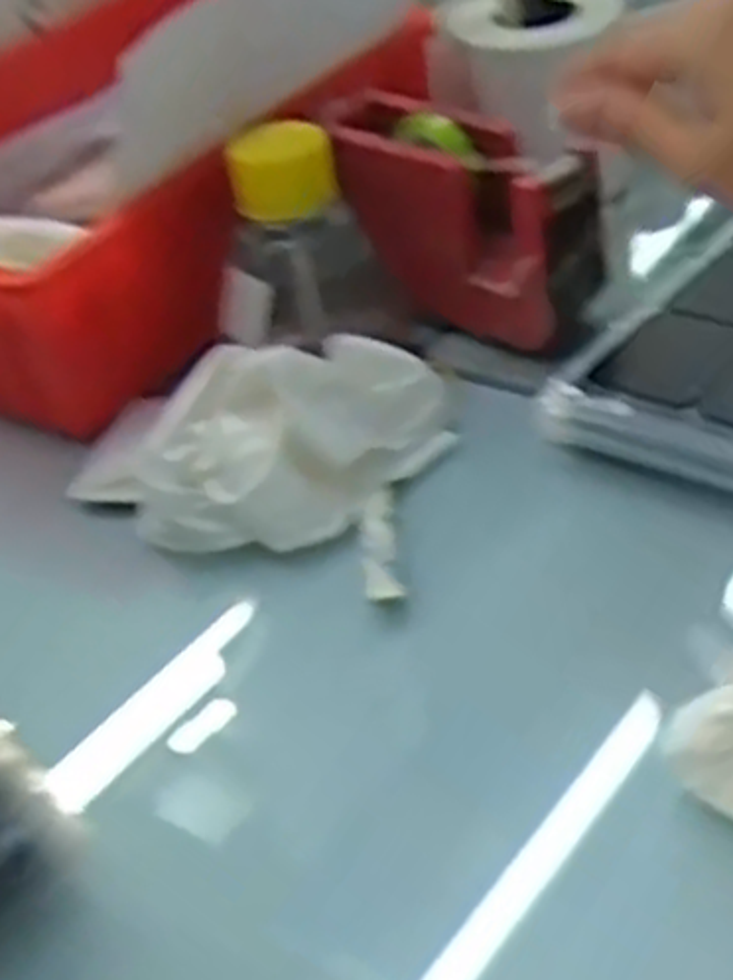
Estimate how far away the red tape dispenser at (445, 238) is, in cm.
62.0
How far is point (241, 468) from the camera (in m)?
0.528
